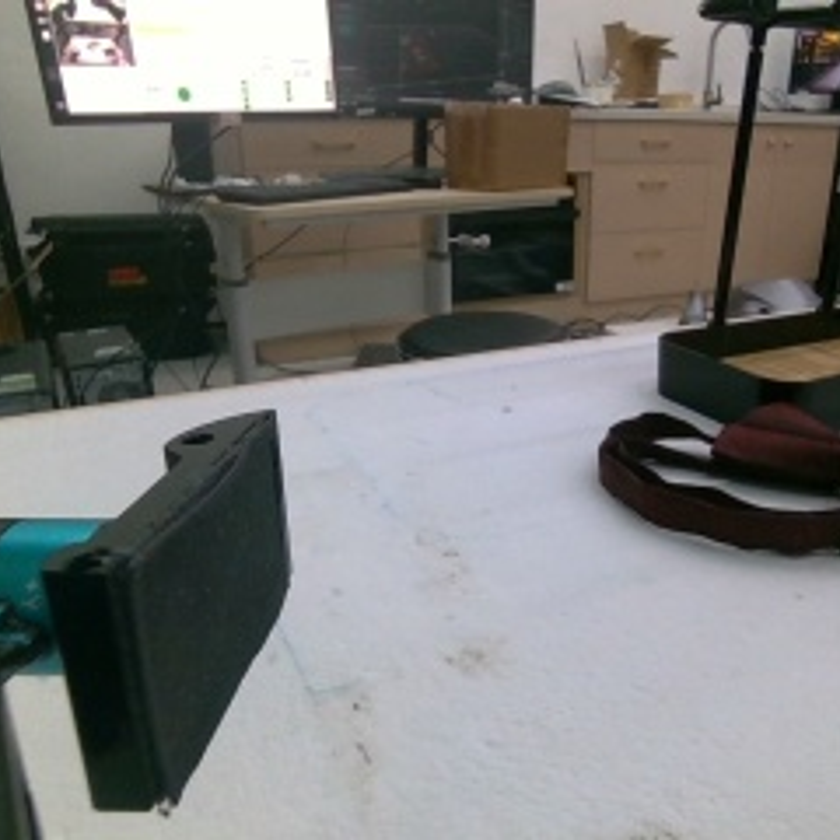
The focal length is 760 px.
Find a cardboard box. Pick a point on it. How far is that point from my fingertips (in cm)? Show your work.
Where the fingertips would meet: pixel (569, 470), depth ≈ 11.4 cm
Cardboard box: pixel (505, 138), depth ≈ 162.0 cm
Ahead = object depth - fingertip depth = 162.0 - 11.4 = 150.6 cm
Right of the fingertips ≈ -0.8 cm
Down from the fingertips ≈ -60.9 cm
Straight-line distance = √(ahead² + right² + down²) = √(150.6² + (-0.8)² + (-60.9)²) = 162.4 cm
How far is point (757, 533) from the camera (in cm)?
25.6
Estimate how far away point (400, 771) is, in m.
0.171
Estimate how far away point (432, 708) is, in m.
0.190
